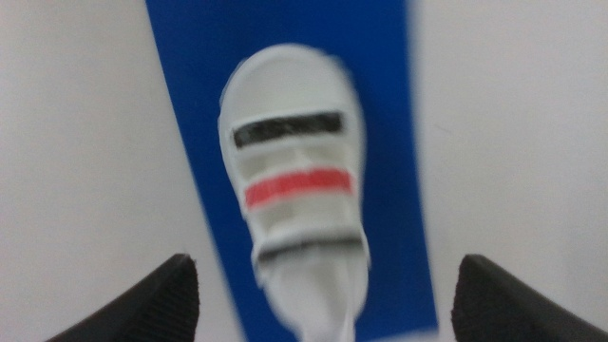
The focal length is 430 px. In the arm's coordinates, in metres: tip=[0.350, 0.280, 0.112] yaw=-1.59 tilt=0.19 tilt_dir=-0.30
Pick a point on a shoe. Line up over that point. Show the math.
Shoe: pixel (296, 203)
Spot straight below the gripper: (313, 225)
Gap right in the picture ≈ -0.006 m
Gap up in the picture ≈ 0.008 m
Picture right, in the arm's axes = (cos(yaw), sin(yaw)) = (cos(-1.59), sin(-1.59)) = (-0.019, -1.000)
Picture up, in the arm's axes = (-sin(yaw), cos(yaw)) = (1.000, -0.019)
Move = gap right * picture right + gap up * picture up = -0.006 * (-0.019, -1.000) + 0.008 * (1.000, -0.019) = (0.008, 0.006) m
Target = tip + move = (0.350, 0.280) + (0.008, 0.006) = (0.358, 0.286) m
Distance to move = sqrt(0.008^2 + 0.006^2) = 0.010 m
Lined up to begin with (within 0.02 m)? 0.010 < 0.02, so yes
